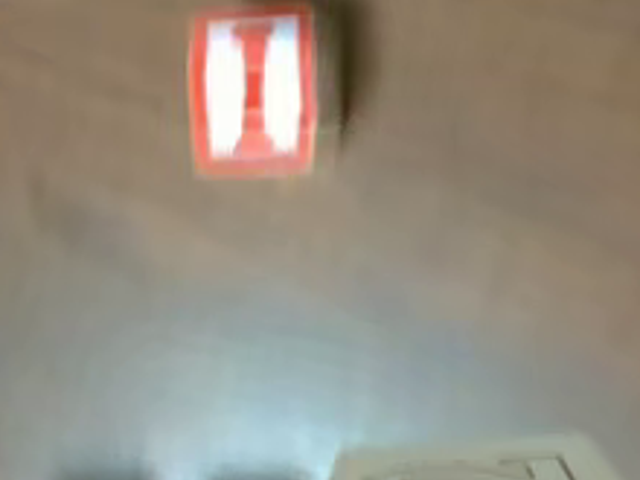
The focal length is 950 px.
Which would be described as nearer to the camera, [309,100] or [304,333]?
[309,100]

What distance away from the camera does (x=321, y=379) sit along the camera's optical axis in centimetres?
26.7

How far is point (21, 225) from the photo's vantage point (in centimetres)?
28.4

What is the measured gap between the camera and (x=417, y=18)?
0.829 ft

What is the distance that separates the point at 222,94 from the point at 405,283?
7.0cm

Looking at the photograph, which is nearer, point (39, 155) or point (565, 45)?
point (565, 45)

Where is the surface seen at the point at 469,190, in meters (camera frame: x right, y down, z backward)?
(0.041, -0.013, -0.253)

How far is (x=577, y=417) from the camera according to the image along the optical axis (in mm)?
251

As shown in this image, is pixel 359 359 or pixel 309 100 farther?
pixel 359 359

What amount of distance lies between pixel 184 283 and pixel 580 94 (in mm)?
121

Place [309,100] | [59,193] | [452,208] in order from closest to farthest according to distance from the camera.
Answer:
1. [309,100]
2. [452,208]
3. [59,193]

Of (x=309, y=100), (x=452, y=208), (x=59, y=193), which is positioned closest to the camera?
(x=309, y=100)

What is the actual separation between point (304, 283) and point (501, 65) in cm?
8.0

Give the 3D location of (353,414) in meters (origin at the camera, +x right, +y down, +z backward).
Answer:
(0.010, 0.049, -0.266)

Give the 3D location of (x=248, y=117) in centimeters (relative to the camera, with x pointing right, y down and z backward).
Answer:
(-1.6, -2.9, -23.4)

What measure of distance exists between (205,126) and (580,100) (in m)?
0.097

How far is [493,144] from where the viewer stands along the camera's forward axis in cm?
25.1

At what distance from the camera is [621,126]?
9.54 inches

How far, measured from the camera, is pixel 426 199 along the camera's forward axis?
0.256 metres

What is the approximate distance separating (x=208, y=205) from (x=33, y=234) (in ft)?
0.171

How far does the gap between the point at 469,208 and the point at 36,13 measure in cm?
13.2

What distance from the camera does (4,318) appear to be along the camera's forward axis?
0.945 feet

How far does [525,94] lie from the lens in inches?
9.75
